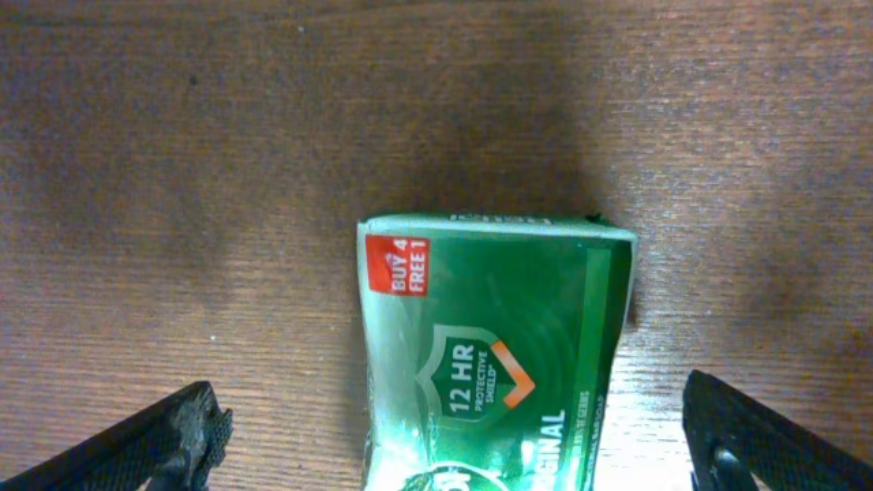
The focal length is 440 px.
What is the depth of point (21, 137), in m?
0.118
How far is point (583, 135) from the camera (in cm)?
10.5
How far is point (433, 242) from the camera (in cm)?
8.5
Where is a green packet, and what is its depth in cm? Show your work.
Pixel: (495, 291)
Opposite edges: (368, 352), (613, 352)
Apparent size = 613 - 368 = 245 px
Physical size ≈ 4.8 cm
Distance = focal length * physical size / apparent size = 440 * 4.8 / 245 = 8.6 cm
